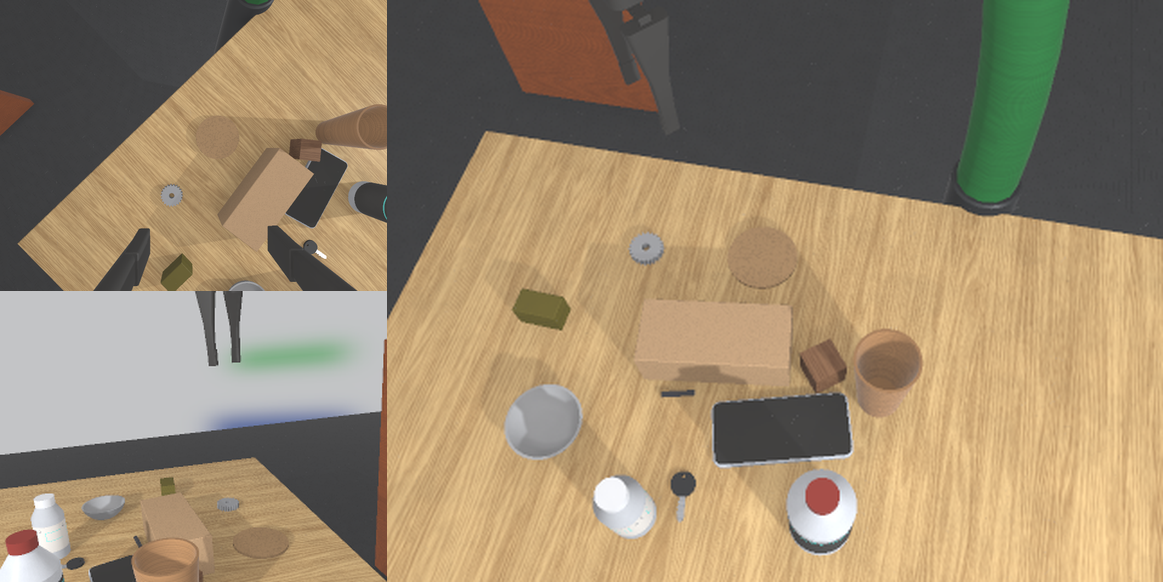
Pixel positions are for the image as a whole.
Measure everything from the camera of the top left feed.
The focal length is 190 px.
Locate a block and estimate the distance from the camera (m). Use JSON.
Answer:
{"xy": [176, 273], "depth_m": 0.349}

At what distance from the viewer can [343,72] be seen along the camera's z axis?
15.49 inches

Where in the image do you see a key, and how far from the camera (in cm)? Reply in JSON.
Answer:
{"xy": [312, 248], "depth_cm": 38.5}

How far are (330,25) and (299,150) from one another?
27.1cm

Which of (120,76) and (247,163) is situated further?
(120,76)

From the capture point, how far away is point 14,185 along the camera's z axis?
1.229m

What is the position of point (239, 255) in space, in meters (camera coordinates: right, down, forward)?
(0.092, 0.219, 0.385)

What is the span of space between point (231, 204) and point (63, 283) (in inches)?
14.29

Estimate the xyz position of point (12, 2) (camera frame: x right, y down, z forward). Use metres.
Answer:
(-1.165, -0.920, 1.239)

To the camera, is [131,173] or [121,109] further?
[121,109]

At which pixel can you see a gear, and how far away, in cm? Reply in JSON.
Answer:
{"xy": [169, 199], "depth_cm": 37.3}

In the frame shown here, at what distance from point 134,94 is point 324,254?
3.969ft

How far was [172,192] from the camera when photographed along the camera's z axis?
1.225ft

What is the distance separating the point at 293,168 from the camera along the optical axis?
1.083 ft

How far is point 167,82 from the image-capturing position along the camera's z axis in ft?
4.126

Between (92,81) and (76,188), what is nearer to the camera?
(76,188)

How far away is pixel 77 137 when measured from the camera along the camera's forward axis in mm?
1241

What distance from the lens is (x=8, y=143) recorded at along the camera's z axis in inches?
48.44

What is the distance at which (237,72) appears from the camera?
388 mm

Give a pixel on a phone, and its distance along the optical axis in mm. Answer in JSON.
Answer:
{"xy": [317, 189], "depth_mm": 382}

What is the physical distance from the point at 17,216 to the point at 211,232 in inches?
57.51

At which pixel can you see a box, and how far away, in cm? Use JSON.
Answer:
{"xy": [263, 196], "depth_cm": 32.9}

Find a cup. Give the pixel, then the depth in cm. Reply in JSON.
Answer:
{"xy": [348, 131], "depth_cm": 29.9}
